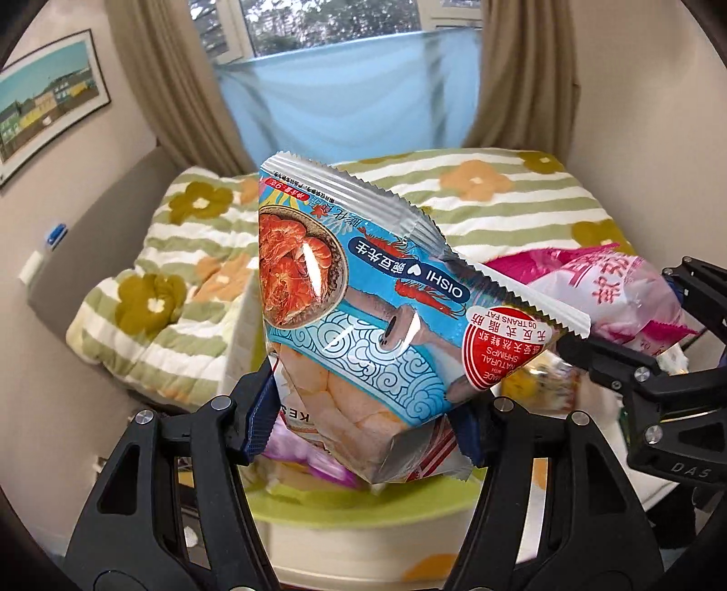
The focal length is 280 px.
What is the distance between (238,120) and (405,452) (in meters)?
1.635

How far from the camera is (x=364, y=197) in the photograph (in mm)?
76

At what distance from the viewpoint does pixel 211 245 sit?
898 millimetres

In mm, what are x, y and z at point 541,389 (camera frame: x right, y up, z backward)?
(205, -126, -257)

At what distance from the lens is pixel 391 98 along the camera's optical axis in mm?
1193

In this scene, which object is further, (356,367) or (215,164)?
(215,164)

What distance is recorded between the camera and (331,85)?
1139 mm

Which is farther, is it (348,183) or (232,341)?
(232,341)

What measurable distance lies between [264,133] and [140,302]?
1095mm

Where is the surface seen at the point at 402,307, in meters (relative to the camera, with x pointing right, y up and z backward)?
(0.009, -0.007, -0.067)

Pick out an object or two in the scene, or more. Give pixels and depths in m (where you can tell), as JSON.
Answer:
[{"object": "green-rimmed container", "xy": [364, 505]}, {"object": "blue Oishi shrimp-cracker bag", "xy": [355, 309], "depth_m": 0.069}]

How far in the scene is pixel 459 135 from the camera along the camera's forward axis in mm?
1323

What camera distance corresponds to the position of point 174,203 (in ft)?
3.174

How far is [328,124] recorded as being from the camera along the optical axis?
1.300 metres

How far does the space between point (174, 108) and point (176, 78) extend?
165mm

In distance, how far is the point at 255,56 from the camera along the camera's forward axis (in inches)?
39.39

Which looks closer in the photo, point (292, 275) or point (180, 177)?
point (292, 275)

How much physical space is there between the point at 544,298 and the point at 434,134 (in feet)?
5.007
